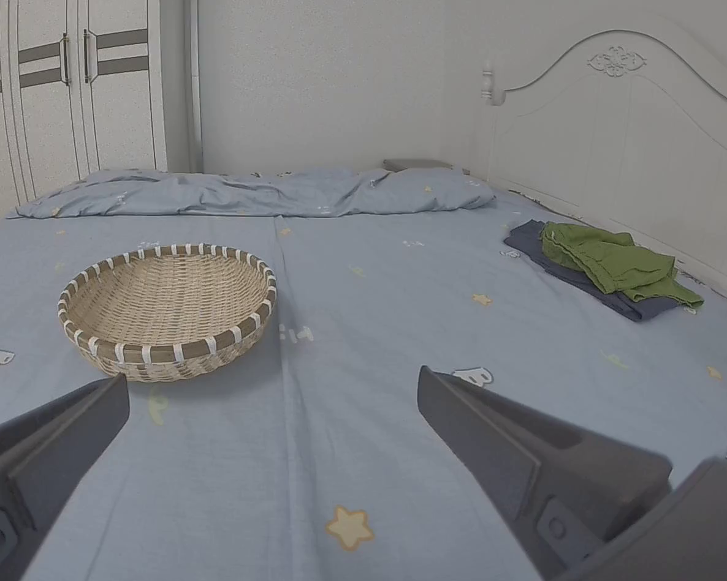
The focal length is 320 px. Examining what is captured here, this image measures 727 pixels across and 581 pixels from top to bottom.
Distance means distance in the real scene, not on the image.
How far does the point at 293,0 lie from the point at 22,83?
150.1 centimetres

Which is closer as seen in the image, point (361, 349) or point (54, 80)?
point (361, 349)

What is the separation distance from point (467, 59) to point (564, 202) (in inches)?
39.39

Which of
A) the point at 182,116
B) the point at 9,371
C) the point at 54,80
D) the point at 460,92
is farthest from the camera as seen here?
the point at 460,92

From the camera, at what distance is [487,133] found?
4.789ft

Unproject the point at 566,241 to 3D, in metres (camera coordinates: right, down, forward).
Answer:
(0.485, -0.093, 0.719)

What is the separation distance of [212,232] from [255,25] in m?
1.455

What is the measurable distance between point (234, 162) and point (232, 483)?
1.803 metres

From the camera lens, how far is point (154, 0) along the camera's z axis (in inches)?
28.96

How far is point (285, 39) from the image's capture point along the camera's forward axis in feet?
4.546

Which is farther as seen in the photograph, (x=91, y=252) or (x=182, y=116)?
(x=182, y=116)

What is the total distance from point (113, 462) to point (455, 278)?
59.0 cm

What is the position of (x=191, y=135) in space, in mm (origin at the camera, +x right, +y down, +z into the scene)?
(-947, -866, 1470)

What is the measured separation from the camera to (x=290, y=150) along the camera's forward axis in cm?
172.6

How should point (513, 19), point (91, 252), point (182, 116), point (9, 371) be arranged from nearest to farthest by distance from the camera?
1. point (9, 371)
2. point (91, 252)
3. point (513, 19)
4. point (182, 116)

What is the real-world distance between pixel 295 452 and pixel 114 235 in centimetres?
67.7

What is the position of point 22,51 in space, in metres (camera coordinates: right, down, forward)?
(-1.416, -0.983, 0.582)

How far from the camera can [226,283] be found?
1.528 ft

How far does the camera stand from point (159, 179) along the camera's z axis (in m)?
0.861

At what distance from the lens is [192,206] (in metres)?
0.774

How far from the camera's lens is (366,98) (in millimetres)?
1710

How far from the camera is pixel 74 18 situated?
62.4cm

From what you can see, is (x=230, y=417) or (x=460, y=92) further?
(x=460, y=92)
